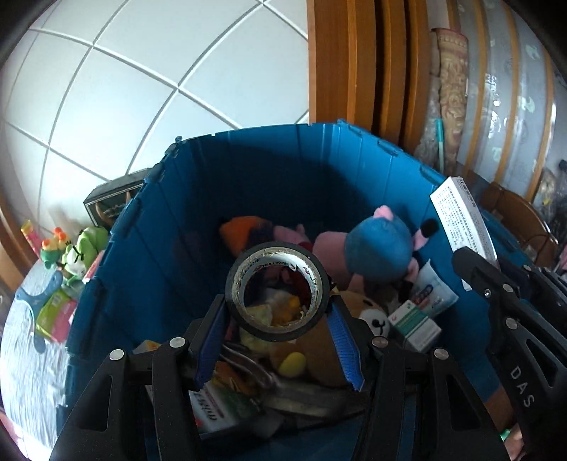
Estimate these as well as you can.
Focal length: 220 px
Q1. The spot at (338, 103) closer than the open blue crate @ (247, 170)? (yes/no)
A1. No.

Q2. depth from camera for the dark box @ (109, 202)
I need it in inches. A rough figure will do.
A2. Approximately 22 inches.

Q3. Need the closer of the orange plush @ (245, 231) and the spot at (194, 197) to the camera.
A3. The spot at (194, 197).

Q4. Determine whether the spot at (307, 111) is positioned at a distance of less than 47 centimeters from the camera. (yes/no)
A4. No.

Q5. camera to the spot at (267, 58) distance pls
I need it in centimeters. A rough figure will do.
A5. Approximately 53 centimeters.

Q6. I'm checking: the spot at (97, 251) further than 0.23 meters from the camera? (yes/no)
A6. Yes.

